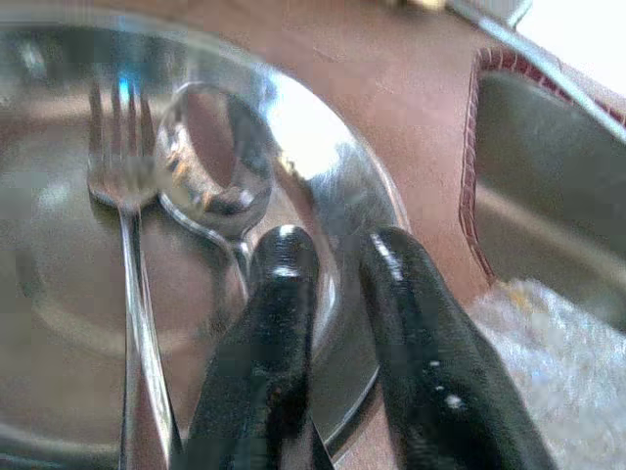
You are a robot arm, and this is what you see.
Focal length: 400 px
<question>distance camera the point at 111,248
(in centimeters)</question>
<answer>13.5 cm</answer>
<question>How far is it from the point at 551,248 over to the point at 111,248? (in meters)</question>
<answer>0.481 m</answer>
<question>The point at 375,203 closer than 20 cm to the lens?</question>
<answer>yep</answer>
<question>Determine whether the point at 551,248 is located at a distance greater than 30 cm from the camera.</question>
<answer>yep</answer>
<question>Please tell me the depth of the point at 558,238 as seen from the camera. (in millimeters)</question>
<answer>478 mm</answer>
